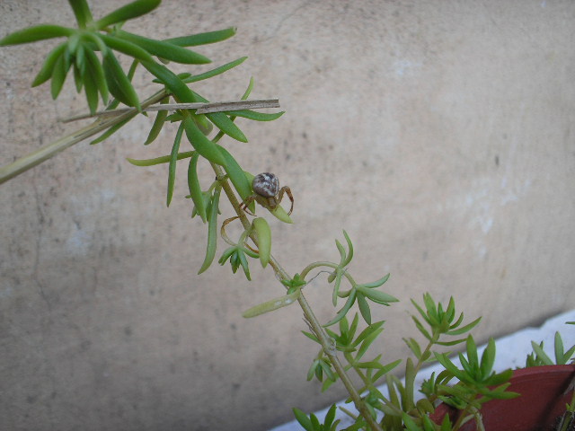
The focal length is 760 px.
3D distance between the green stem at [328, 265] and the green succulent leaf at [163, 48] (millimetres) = 63
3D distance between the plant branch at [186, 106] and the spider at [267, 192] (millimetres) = 24
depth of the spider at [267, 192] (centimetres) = 15.2
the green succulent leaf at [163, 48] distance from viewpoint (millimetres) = 146
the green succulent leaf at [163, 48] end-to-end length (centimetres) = 1.9
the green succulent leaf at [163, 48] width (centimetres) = 0.3
